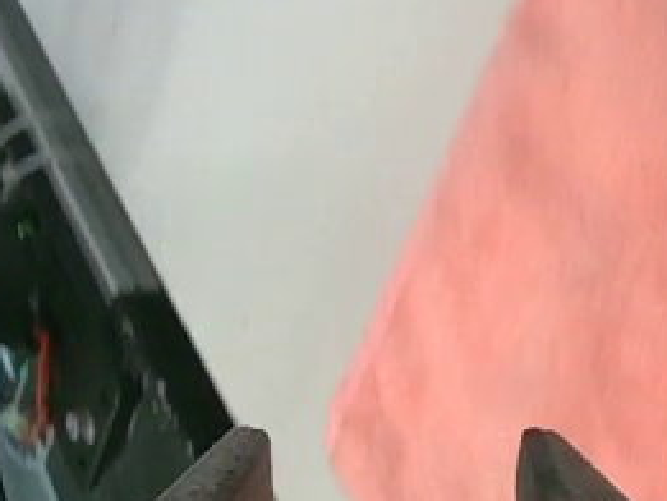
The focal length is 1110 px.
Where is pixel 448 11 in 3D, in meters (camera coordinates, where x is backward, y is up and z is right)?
(-0.269, 0.057, 0.028)

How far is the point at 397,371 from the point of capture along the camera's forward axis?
28.2cm

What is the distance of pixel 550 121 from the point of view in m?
0.232

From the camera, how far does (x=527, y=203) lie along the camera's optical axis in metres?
0.239

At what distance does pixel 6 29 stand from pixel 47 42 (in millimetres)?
50

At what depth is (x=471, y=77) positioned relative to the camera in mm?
264

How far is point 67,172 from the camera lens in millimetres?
482

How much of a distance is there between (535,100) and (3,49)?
14.79 inches

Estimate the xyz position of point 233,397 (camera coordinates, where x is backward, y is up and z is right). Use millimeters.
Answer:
(-379, -51, -34)

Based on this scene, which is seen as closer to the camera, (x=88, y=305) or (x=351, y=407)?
(x=351, y=407)

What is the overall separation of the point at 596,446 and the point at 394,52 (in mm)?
118

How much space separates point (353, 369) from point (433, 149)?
0.213 feet

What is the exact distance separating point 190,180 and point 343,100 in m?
0.102

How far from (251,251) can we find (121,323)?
0.314ft

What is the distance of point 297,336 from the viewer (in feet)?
1.118

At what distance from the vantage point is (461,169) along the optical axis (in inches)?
10.12

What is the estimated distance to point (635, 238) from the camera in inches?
8.39

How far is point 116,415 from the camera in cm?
43.7

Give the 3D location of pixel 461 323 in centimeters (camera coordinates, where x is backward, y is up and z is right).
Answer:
(-26.2, -1.8, 3.1)
